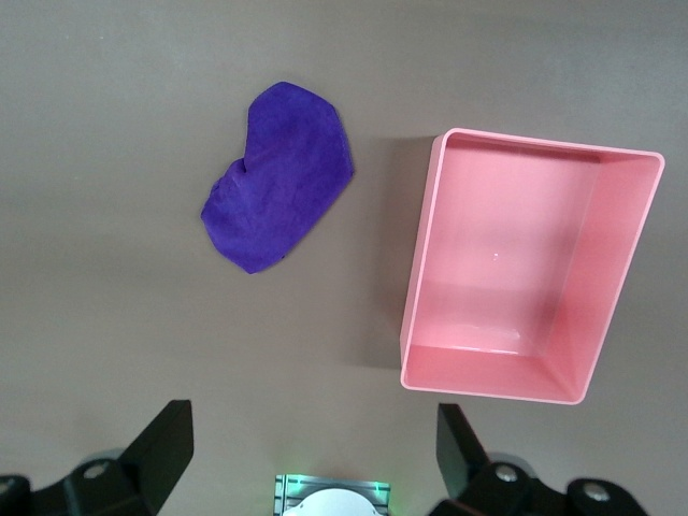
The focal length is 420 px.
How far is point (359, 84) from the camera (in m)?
0.51
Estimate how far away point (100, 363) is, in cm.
63.3
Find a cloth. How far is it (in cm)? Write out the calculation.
Location: (280, 177)
Edges: (242, 268), (321, 98)
Size in pixels = sqrt((321 - 242)^2 + (268 - 98)^2) = 187 px
Physical size ≈ 24.9 cm
Distance = focal length * physical size / size in pixels = 420 * 24.9 / 187 = 55.9 cm
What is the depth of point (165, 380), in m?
0.64
